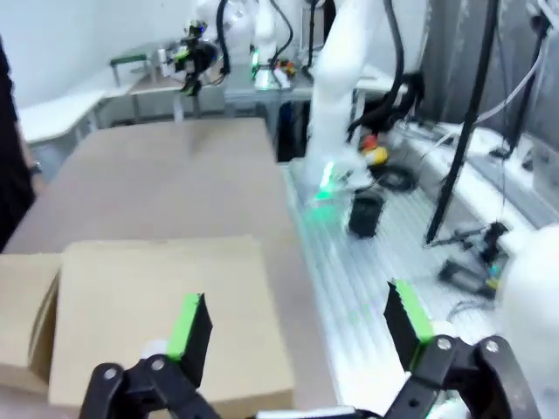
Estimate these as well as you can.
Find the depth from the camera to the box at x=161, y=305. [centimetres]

31 cm

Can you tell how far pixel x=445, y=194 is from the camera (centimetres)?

53 cm

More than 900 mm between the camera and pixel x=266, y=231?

nope

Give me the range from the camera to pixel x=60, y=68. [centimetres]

214 cm

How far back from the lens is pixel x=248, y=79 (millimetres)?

2019 mm

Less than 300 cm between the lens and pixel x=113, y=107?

yep

